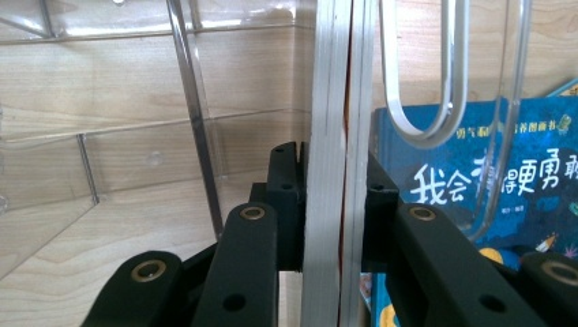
1. Say how far the spot at pixel (368, 27) is from the spot at pixel (203, 202).
1) 17.5 cm
2) 34.3 cm
3) 67.5 cm
4) 8.9 cm
1) 17.5 cm
2. Using depth, how far is the spot at pixel (38, 48) from the spot at pixel (87, 282)?
1) 15.7 cm
2) 3.5 cm
3) 33.4 cm
4) 7.4 cm
1) 15.7 cm
3. Distance of the spot at pixel (117, 47) relative to the spot at pixel (173, 71)?
1) 2.3 cm
2) 5.3 cm
3) 3.5 cm
4) 1.5 cm
3) 3.5 cm
4. Guess how far the spot at pixel (438, 198) is from the lens.
1) 22.5 cm
2) 13.8 cm
1) 22.5 cm
5. Depth to the spot at pixel (117, 47), please.
1) 83.6 cm
2) 39.0 cm
3) 18.2 cm
3) 18.2 cm
